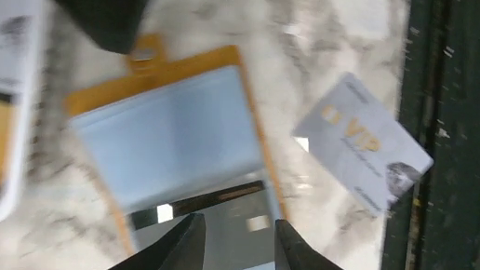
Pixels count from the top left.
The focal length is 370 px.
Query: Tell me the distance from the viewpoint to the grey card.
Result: 23.4 centimetres
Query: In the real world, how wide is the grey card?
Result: 5.3 centimetres
